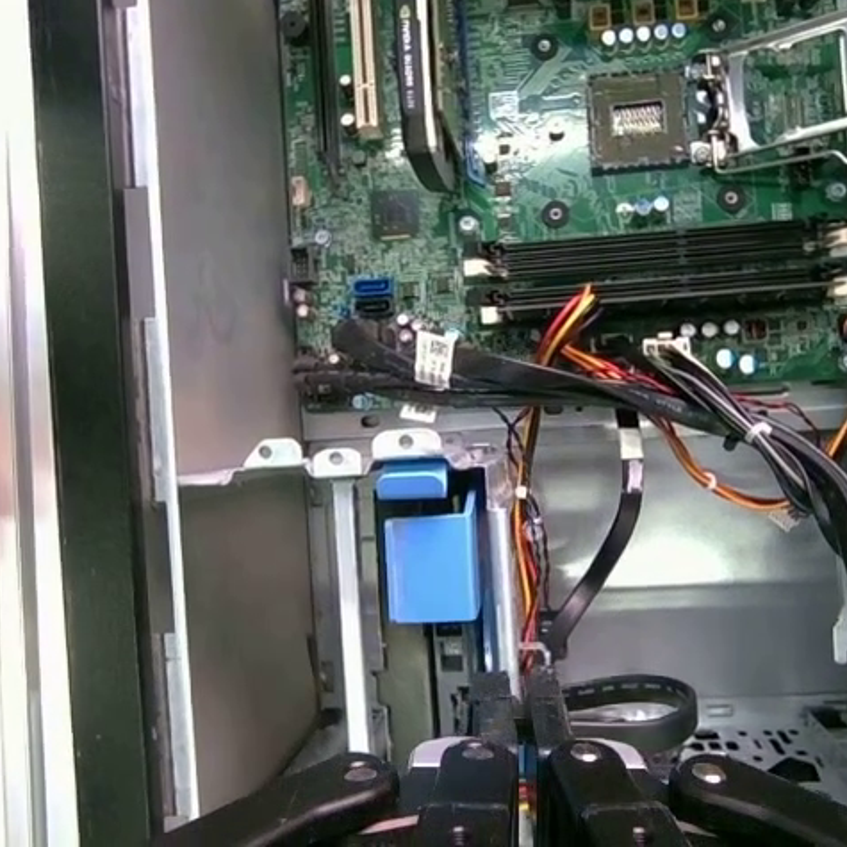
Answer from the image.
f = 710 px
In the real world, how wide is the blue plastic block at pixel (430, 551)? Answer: 0.9 inches
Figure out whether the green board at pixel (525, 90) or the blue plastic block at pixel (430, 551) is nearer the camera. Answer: It looks like the blue plastic block is nearer.
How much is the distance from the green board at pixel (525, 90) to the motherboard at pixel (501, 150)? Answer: Around 1.1 inches.
